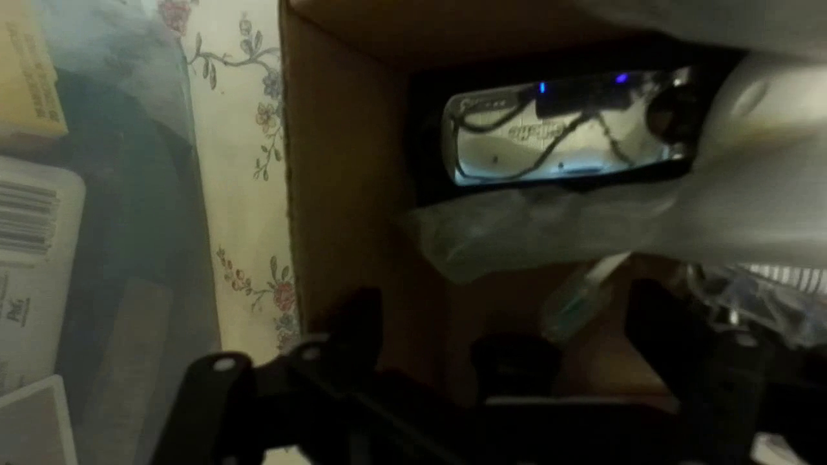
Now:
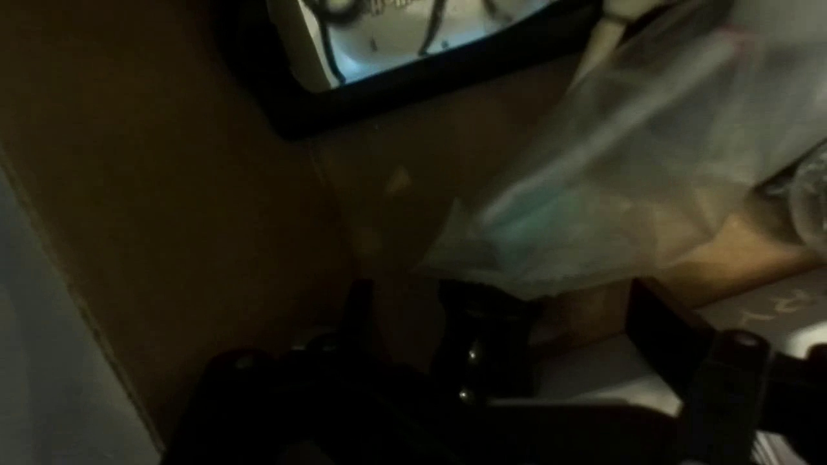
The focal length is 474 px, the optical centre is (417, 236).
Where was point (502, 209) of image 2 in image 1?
moved
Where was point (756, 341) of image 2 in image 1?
on the gripper
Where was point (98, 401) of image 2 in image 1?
hidden
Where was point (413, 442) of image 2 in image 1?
on the gripper
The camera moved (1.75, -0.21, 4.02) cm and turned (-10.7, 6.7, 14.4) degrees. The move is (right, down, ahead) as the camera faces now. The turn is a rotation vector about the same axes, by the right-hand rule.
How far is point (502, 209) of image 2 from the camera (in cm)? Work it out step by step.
In image 1: it moved, so can't triangulate
Depth by eye ~ 11.8 cm
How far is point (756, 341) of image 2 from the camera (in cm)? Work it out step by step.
In image 1: it moves with the camera, so can't triangulate
Depth by eye ~ 11.5 cm
